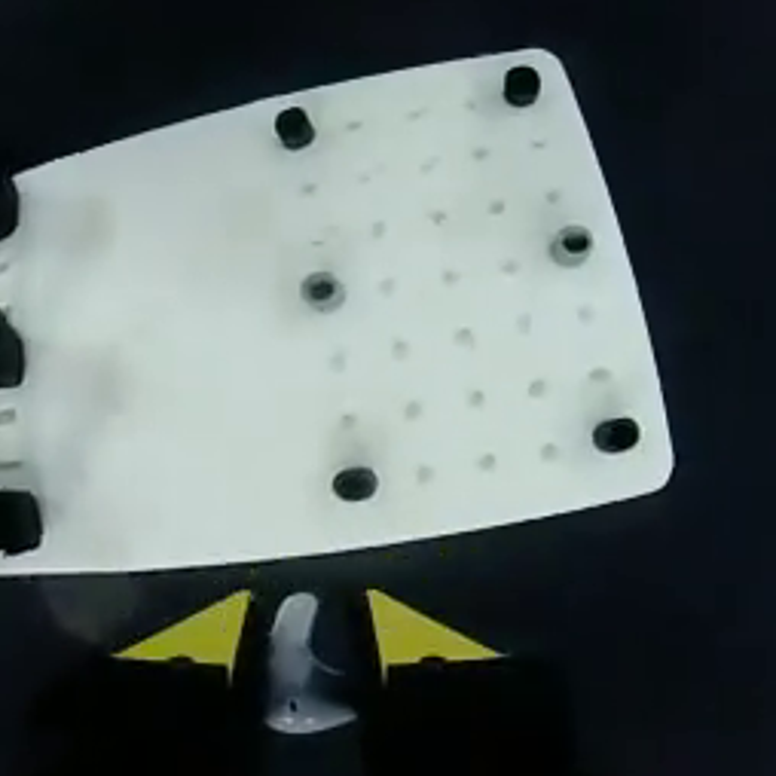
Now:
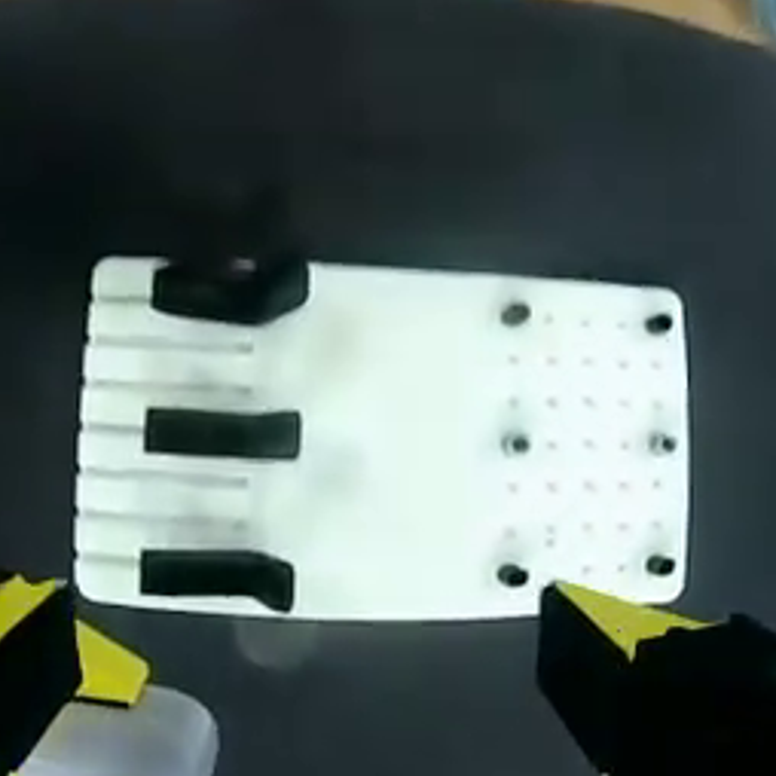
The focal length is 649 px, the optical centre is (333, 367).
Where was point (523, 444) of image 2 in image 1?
[343, 294]
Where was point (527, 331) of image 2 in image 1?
[323, 148]
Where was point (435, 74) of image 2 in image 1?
out of view
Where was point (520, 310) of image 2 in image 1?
[296, 122]
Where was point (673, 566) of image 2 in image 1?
[639, 433]
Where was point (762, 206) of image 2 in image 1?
out of view
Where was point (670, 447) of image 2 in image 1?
[581, 247]
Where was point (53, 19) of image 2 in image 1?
out of view
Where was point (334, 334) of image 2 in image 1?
[88, 220]
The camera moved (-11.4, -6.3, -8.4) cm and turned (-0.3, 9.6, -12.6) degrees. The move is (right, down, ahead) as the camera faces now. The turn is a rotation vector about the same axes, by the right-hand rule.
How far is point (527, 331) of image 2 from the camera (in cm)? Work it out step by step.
Same point in image 1: (323, 148)
Lens distortion: too large to triangulate
Estimated depth ≈ 29.7 cm
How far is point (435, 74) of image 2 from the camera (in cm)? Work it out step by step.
Same point in image 1: out of view, so can't triangulate
Estimated depth ≈ 32.2 cm
